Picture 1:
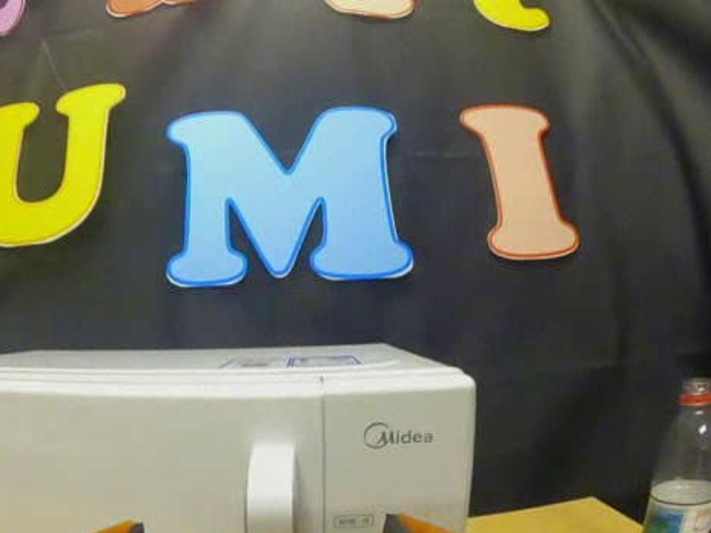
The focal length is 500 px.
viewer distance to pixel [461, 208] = 0.714 m.
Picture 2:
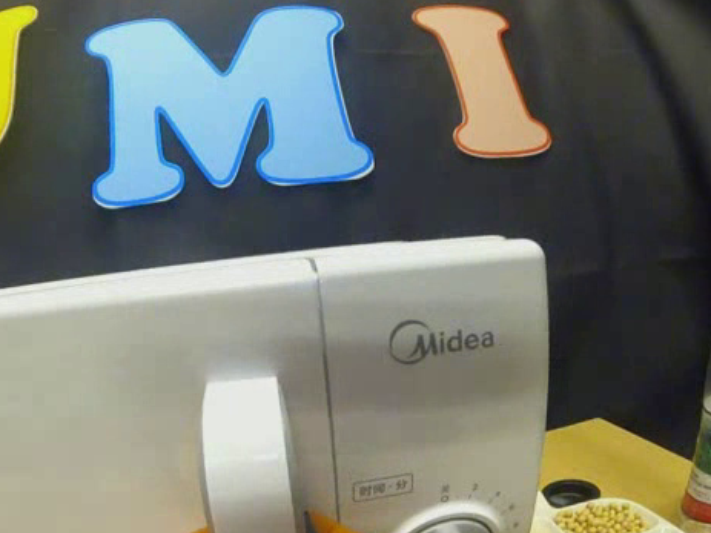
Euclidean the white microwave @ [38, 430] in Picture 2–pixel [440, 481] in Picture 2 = 0.124 m.
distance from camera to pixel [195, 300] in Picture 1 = 0.640 m.
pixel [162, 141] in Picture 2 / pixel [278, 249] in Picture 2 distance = 0.203 m.
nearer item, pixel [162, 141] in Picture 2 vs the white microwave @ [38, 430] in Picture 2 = The white microwave @ [38, 430] in Picture 2.
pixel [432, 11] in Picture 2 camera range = 0.651 m.
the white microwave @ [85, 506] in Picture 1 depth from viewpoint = 0.184 m.
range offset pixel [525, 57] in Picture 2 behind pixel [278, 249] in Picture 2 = 0.113 m.
